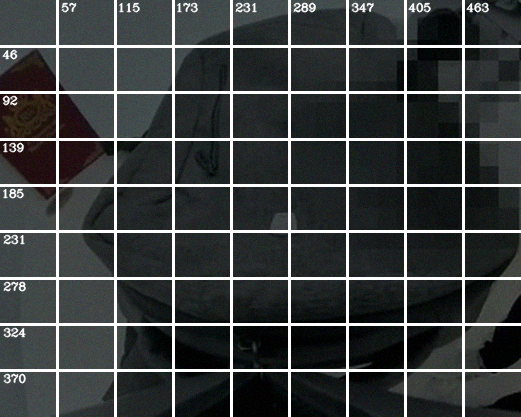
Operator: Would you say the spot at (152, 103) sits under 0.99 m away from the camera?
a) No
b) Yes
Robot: b) Yes
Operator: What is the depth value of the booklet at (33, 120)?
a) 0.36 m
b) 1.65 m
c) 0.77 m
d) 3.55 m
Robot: a) 0.36 m
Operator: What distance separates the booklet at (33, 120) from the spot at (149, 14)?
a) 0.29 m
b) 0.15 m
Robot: a) 0.29 m
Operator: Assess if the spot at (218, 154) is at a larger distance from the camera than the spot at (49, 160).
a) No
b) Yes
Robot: a) No
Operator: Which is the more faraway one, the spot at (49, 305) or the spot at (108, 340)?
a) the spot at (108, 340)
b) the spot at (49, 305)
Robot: b) the spot at (49, 305)
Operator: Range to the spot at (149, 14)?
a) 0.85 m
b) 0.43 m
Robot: b) 0.43 m
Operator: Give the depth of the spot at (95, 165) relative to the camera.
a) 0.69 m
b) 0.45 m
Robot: b) 0.45 m
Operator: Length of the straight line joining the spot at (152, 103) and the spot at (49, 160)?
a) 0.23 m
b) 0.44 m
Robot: a) 0.23 m
